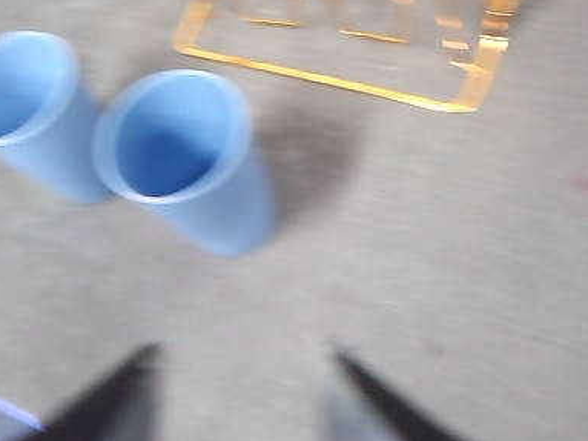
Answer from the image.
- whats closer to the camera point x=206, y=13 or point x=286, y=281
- point x=286, y=281
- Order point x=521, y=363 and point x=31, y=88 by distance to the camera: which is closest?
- point x=521, y=363
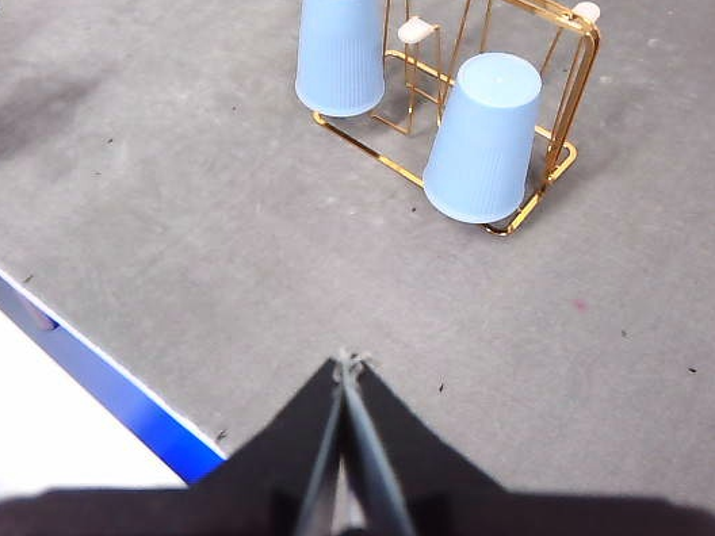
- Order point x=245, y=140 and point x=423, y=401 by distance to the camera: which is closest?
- point x=423, y=401
